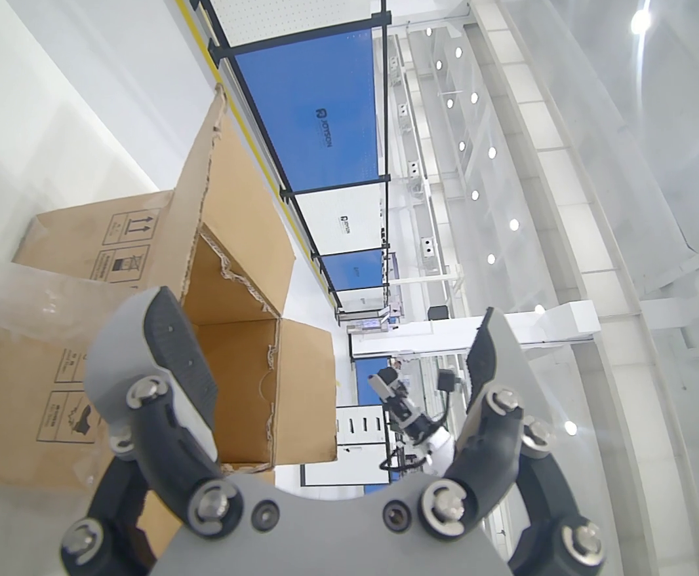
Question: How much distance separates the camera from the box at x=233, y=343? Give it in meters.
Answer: 0.510 m

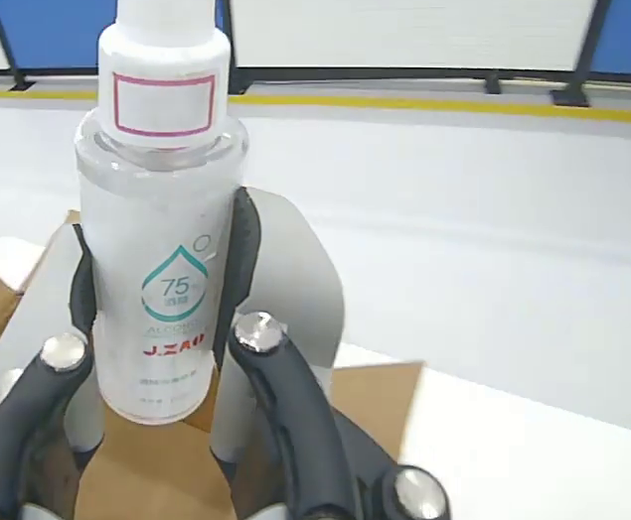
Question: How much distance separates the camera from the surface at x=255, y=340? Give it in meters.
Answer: 0.087 m

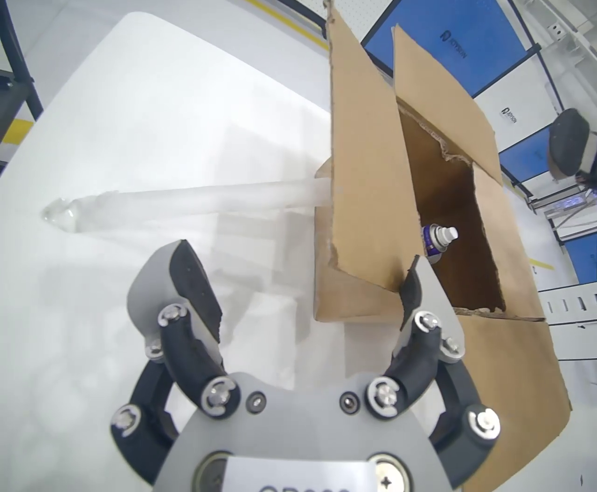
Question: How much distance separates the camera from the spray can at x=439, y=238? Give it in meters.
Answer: 0.304 m

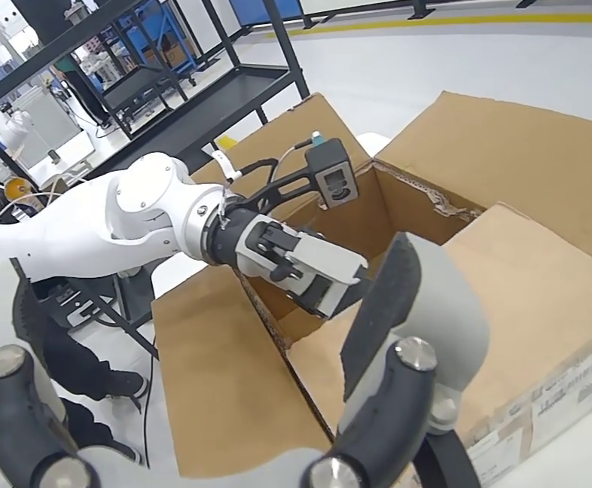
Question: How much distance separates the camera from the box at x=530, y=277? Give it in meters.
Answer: 0.321 m

